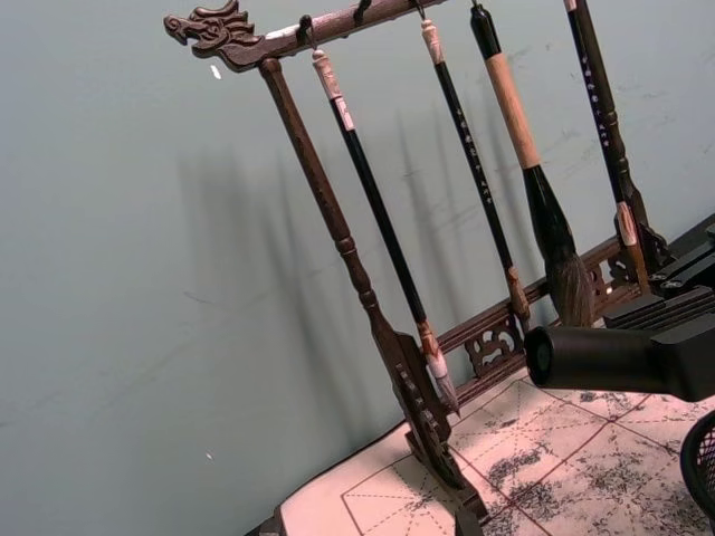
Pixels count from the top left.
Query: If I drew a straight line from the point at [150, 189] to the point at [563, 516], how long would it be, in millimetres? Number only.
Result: 492
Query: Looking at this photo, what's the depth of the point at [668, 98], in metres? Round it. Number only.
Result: 0.65
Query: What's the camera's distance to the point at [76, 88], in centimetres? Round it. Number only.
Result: 43
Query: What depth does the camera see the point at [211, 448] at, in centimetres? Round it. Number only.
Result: 50
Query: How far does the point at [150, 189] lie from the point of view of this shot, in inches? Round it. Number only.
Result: 18
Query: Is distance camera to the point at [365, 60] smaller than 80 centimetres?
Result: Yes.
